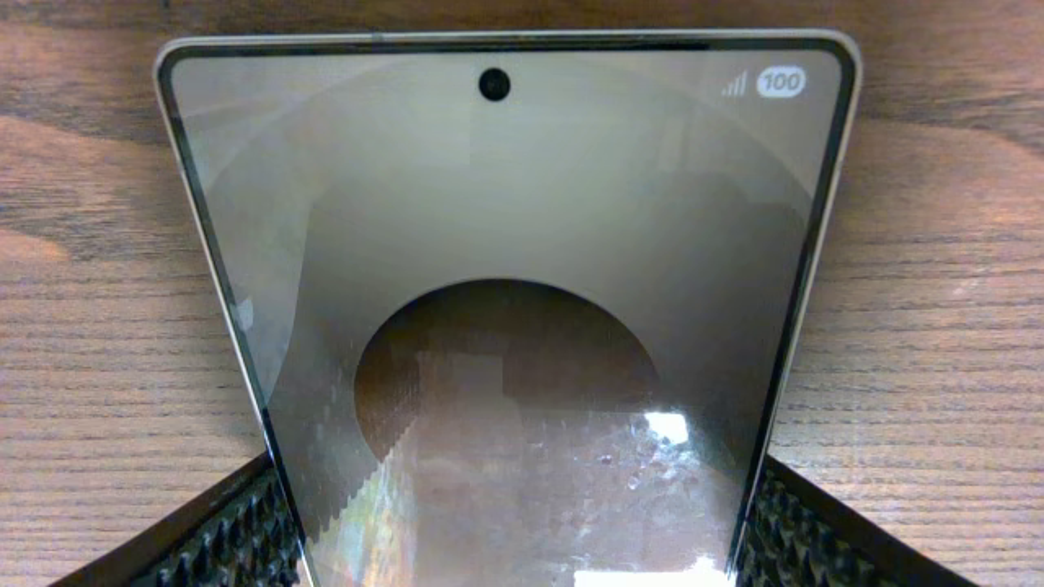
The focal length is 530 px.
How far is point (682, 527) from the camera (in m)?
0.090
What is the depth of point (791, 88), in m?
0.058
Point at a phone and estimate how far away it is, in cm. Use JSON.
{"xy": [513, 211], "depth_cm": 6.5}
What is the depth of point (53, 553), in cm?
10.6
